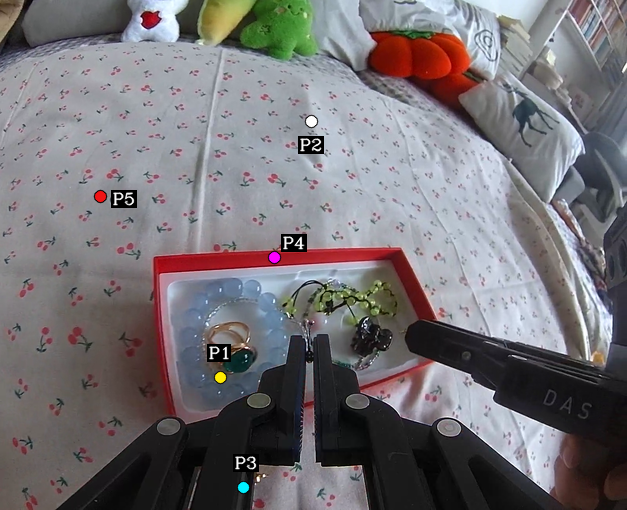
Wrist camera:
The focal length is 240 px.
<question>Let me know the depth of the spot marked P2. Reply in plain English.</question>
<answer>Around 34.4 centimetres.</answer>
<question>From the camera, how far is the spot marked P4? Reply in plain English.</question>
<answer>Estimated at 17.7 centimetres.</answer>
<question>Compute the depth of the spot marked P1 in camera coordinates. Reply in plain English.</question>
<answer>I'd say 13.4 centimetres.</answer>
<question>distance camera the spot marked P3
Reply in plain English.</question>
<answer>Somewhere near 4.7 centimetres.</answer>
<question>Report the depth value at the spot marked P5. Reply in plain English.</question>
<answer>It's roughly 19.4 centimetres from the lens.</answer>
